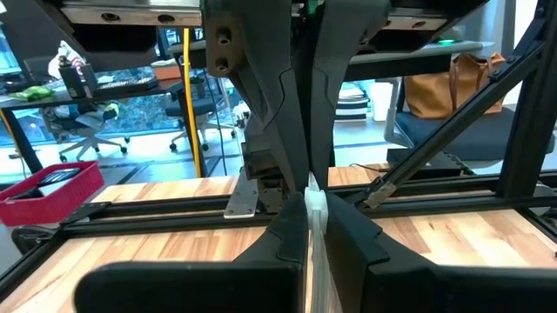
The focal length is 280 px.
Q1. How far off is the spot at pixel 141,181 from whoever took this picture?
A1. about 2.36 m

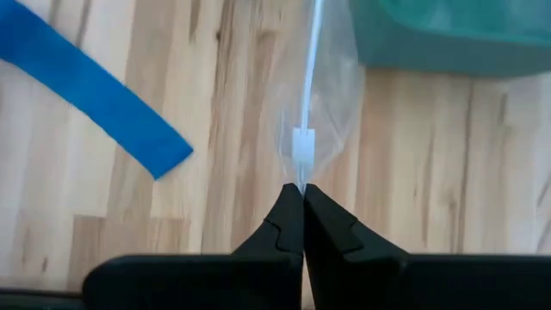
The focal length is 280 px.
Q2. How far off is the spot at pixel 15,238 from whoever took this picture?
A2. about 0.28 m

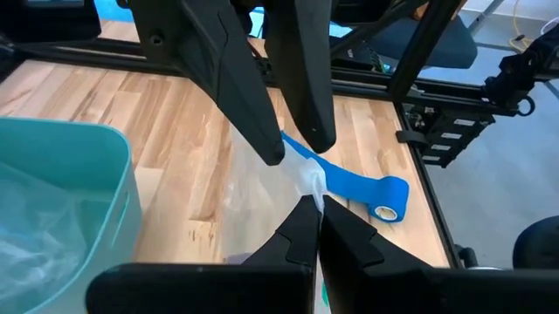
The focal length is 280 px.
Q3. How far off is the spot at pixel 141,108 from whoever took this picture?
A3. about 0.49 m

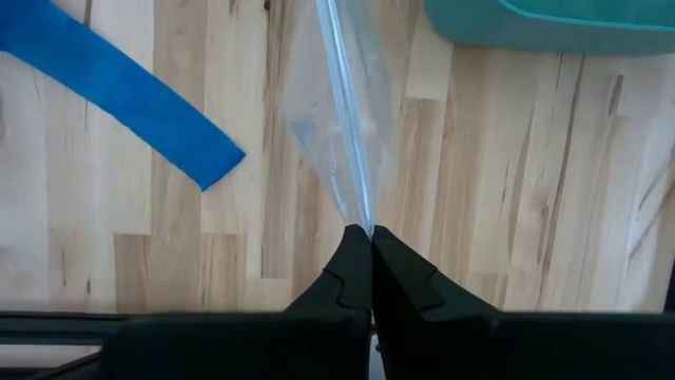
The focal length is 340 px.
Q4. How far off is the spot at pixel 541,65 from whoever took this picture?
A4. about 0.32 m

